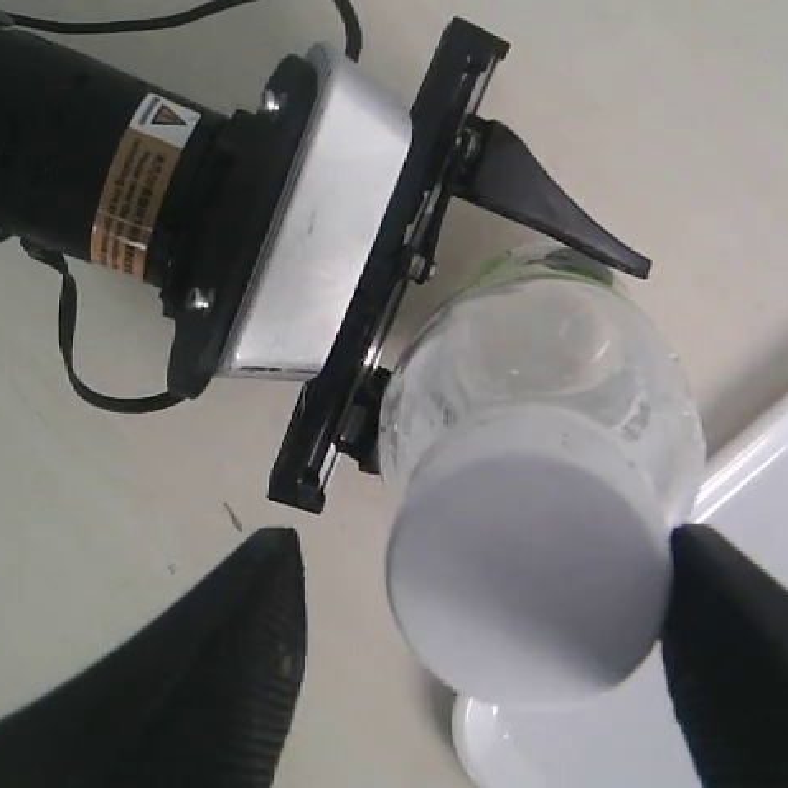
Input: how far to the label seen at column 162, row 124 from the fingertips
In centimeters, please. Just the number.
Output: 17.9
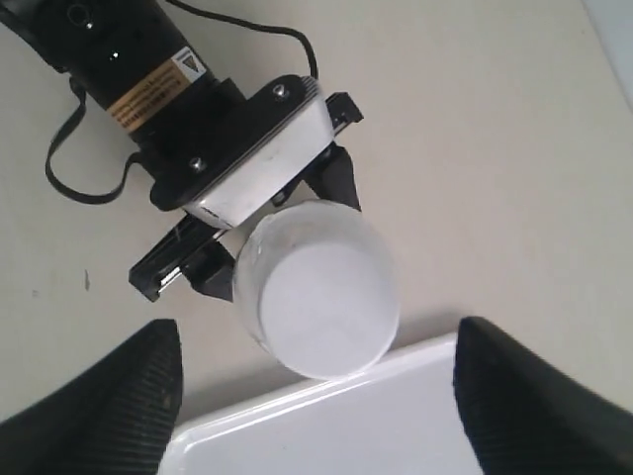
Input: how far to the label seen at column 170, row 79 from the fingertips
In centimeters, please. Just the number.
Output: 17.8
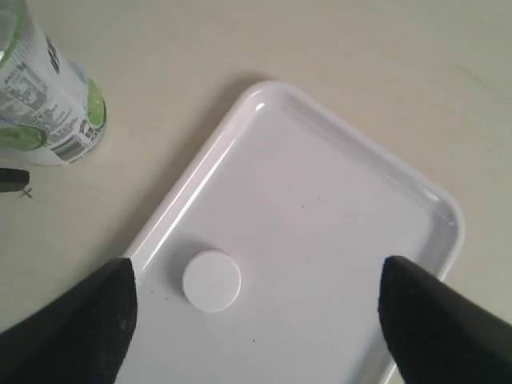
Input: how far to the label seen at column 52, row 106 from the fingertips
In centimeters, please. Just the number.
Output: 15.1
